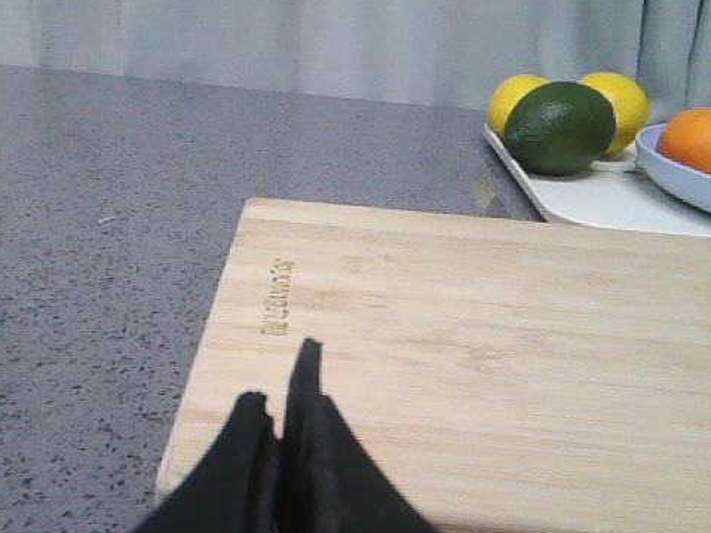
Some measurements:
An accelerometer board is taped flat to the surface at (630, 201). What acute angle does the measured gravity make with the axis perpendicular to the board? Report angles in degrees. about 0°
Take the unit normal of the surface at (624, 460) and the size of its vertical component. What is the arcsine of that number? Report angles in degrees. about 90°
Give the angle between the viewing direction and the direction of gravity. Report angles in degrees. about 66°
